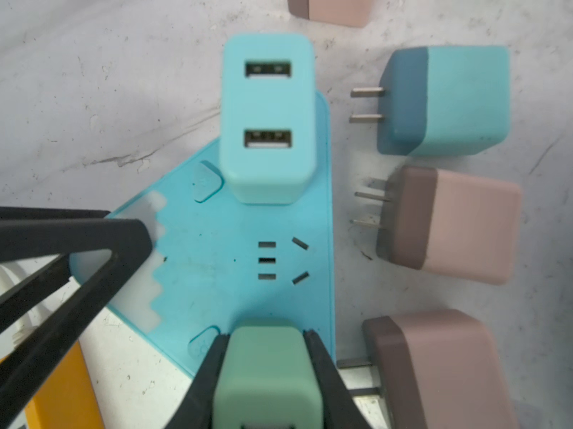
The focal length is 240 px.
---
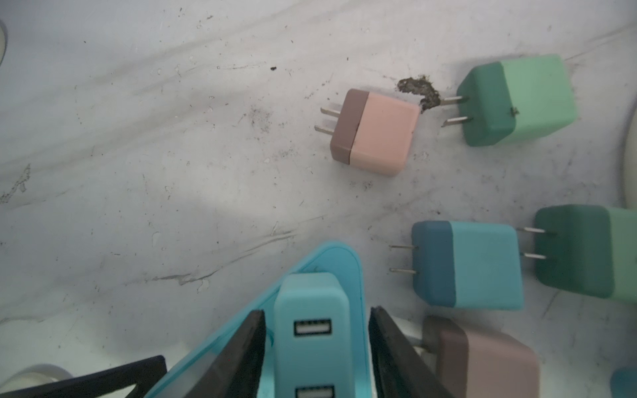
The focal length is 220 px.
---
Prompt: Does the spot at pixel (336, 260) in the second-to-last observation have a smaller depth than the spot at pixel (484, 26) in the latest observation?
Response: Yep.

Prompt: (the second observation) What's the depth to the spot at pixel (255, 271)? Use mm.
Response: 160

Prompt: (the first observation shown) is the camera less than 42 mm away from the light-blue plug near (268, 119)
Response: Nope.

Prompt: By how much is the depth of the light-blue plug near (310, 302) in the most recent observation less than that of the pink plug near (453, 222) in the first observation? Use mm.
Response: 30

